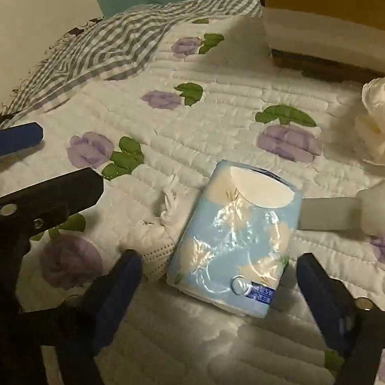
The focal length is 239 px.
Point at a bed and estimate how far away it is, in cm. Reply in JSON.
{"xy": [220, 116], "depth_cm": 20.5}
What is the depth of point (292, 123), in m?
0.185
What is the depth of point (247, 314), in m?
0.104
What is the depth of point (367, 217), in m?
0.111
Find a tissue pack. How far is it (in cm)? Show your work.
Pixel: (236, 236)
Endpoints: (211, 304), (268, 171)
Span in the image = sqrt((268 - 211)^2 + (304 - 171)^2) = 145 px
Actual span: about 7.4 cm
Distance from the camera = focal length * actual span / span in the image = 239 * 7.4 / 145 = 12.2 cm
